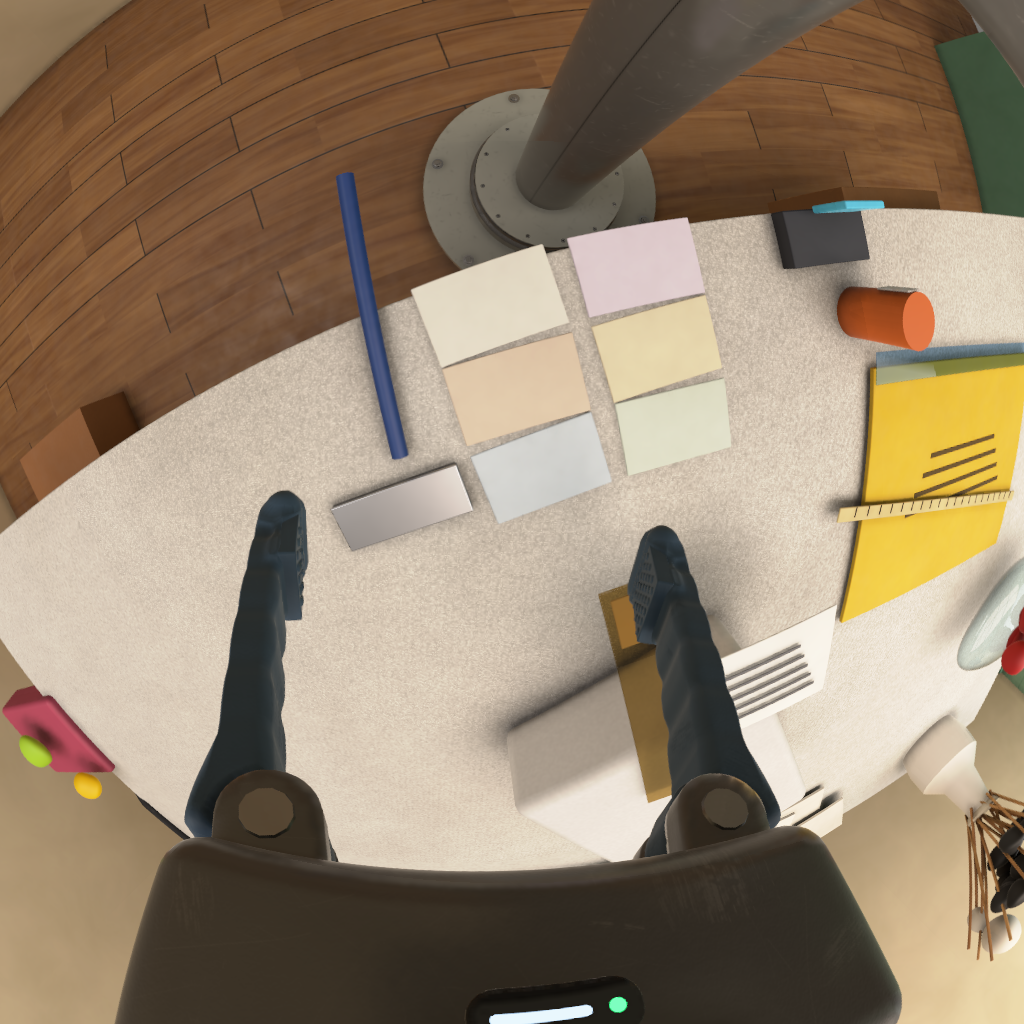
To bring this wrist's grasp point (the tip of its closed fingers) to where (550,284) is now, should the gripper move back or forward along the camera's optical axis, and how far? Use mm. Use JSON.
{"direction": "forward", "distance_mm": 200}

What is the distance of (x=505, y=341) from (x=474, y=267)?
71mm

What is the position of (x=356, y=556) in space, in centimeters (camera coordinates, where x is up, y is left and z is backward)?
(-4.6, 15.9, -46.5)

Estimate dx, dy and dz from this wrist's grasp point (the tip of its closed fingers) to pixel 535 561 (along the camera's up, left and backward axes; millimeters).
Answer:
(-39, -38, -313)

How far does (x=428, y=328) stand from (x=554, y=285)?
115mm

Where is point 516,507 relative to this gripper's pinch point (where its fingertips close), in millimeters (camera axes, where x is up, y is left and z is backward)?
(17, -18, -283)

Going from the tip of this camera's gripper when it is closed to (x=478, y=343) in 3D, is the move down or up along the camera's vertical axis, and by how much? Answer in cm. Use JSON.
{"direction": "up", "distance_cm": 15.8}

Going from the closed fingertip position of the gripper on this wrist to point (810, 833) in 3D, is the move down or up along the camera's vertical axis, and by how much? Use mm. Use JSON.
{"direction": "down", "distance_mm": 38}

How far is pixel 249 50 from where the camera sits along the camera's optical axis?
65.1 centimetres

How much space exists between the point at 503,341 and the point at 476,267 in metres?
0.070

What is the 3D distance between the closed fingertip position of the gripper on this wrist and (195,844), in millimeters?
142

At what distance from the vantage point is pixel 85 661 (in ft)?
1.615

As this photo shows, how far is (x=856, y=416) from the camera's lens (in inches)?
18.02

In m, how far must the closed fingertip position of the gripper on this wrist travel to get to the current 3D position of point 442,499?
0.268

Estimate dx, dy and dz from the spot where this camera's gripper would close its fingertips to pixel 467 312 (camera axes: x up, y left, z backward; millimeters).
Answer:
(183, 24, -203)

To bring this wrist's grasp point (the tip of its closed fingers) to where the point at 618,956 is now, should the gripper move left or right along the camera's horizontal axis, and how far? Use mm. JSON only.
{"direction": "right", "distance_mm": 26}

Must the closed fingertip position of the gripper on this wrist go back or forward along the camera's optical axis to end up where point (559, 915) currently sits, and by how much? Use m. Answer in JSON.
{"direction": "back", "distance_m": 0.135}

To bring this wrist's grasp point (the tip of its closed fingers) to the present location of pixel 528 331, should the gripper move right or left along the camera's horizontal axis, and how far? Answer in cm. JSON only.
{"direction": "right", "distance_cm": 2.8}

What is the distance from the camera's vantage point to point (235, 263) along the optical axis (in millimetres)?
907

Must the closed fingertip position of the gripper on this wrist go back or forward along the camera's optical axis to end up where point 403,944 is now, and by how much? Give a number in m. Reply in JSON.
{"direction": "back", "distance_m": 0.141}
